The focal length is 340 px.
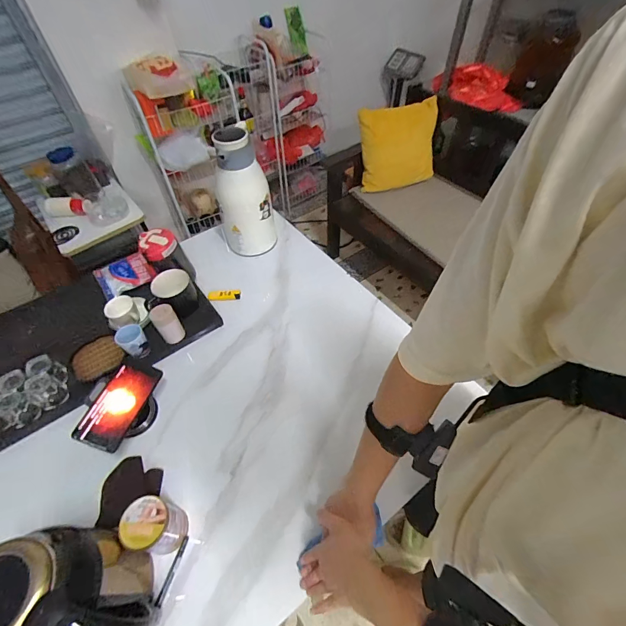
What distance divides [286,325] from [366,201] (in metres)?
1.135

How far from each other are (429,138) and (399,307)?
33.79 inches

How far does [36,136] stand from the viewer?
1.488 m

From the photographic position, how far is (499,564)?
0.360m

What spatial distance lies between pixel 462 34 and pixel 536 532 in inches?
89.99

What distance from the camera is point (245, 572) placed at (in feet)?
1.732

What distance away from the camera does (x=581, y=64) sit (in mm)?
190

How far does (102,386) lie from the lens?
0.630 meters

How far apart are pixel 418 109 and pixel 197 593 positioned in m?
1.957

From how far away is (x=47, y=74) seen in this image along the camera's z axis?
50.79 inches

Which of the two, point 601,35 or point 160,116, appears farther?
point 160,116

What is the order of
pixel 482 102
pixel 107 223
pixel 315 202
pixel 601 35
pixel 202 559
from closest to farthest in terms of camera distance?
1. pixel 601 35
2. pixel 202 559
3. pixel 107 223
4. pixel 482 102
5. pixel 315 202

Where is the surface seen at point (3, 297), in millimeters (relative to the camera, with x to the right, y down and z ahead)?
(-1227, -60, 1354)

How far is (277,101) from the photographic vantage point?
2108mm

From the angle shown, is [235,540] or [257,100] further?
[257,100]

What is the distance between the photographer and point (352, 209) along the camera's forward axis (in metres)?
1.763

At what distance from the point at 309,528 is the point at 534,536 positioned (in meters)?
0.377

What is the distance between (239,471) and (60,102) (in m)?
1.649

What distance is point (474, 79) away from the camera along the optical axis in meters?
1.922

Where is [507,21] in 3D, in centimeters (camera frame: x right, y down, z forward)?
(103.9, -155.8, 182.3)

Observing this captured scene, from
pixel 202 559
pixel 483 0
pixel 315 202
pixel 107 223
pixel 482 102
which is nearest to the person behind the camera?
pixel 202 559

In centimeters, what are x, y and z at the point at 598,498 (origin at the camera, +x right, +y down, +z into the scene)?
(19.2, 12.5, 23.0)
